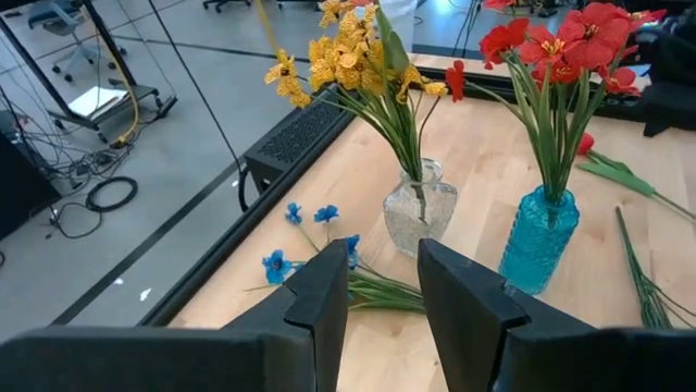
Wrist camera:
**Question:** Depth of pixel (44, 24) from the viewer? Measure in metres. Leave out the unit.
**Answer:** 3.41

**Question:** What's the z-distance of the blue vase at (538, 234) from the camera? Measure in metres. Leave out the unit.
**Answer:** 0.34

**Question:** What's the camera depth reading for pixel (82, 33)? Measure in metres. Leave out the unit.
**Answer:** 3.48

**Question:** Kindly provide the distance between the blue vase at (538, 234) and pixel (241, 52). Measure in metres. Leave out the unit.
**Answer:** 3.80

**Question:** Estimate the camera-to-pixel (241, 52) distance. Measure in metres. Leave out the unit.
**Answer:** 3.57

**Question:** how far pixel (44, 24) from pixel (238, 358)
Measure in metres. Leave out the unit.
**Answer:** 4.82

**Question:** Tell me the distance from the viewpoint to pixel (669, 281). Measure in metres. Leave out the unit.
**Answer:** 0.40

